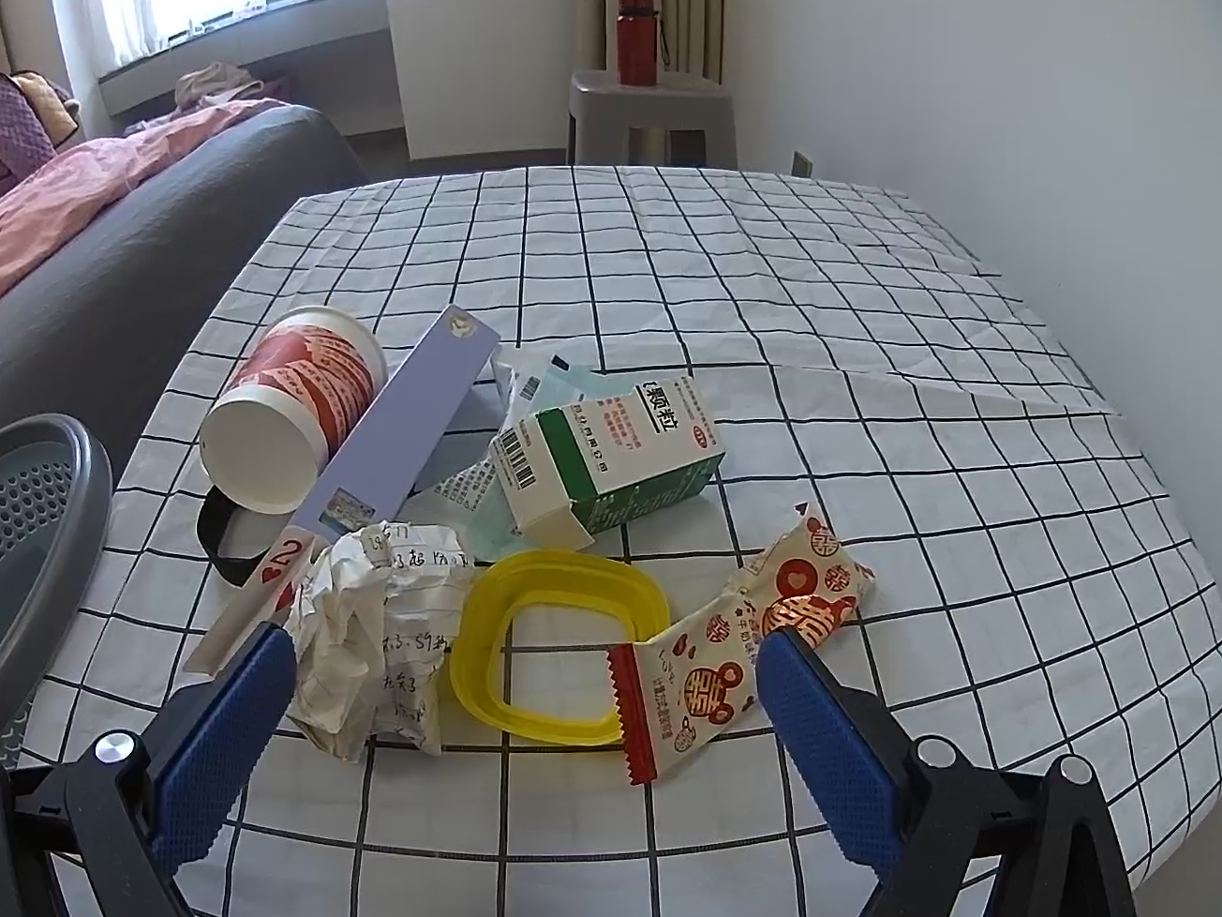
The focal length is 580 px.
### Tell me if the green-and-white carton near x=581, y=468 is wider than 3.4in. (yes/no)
no

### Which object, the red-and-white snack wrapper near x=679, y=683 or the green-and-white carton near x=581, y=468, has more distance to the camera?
the green-and-white carton

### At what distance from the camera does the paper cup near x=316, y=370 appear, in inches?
8.7in

